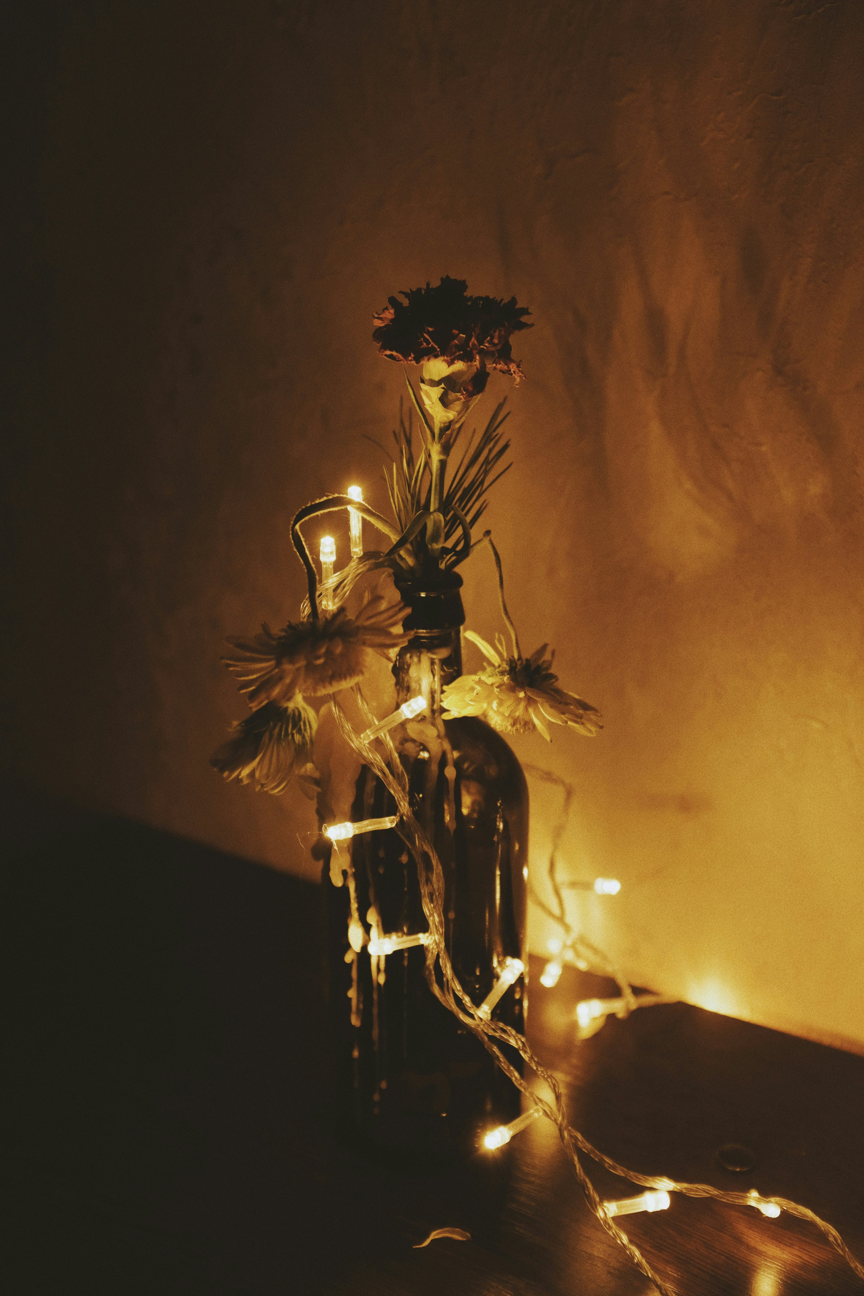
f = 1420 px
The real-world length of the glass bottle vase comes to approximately 29.9 centimetres.
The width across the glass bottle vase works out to 10.1 centimetres.
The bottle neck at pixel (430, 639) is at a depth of 69.4 centimetres.
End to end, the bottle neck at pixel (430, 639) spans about 7.0 centimetres.
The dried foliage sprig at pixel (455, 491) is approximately 6.2 centimetres in width.
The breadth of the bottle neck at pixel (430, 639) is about 2.8 centimetres.
